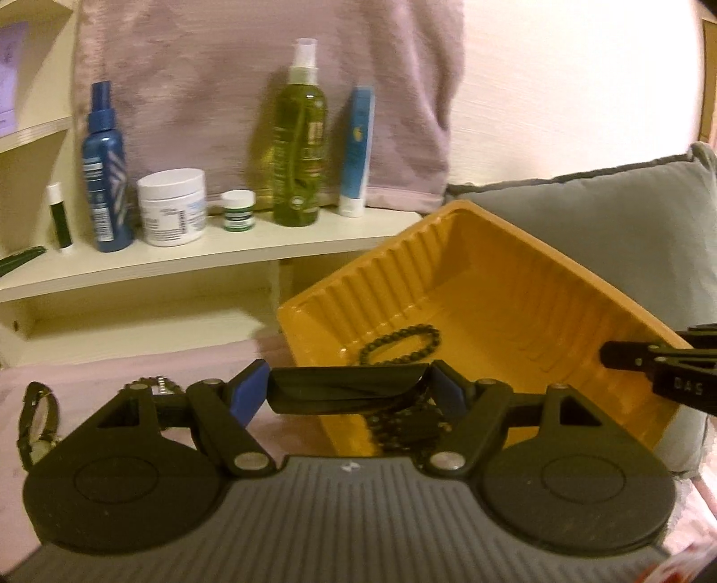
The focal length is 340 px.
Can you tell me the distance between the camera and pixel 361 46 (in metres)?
0.28

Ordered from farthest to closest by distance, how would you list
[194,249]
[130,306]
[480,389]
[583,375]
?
[130,306] → [194,249] → [583,375] → [480,389]

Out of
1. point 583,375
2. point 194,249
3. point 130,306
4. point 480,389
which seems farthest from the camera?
point 130,306

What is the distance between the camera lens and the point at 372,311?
313 mm

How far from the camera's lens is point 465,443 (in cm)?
6.5

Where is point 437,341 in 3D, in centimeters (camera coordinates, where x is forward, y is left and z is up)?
(28.0, -7.6, -5.1)

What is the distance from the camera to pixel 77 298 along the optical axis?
0.983 ft

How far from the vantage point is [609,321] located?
0.589ft

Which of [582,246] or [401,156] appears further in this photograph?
[401,156]

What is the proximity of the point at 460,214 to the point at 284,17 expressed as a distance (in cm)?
26.0

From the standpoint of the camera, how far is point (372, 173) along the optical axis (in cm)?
36.8

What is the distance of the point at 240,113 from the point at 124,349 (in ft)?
0.85

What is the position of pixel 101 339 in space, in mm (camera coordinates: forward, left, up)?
(283, 267, -60)

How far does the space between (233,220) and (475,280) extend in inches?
9.33

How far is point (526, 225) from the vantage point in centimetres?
32.3

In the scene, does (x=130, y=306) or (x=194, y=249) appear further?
(x=130, y=306)

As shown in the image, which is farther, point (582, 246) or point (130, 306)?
point (130, 306)

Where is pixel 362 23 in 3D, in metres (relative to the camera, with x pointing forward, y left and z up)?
(0.266, -0.013, 0.266)

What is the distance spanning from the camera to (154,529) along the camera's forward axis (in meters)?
0.04

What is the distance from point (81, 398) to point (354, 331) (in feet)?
0.88

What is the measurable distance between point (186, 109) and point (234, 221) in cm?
12.0

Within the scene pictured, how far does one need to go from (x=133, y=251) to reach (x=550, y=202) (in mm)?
417

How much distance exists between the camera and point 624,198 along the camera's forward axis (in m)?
0.25
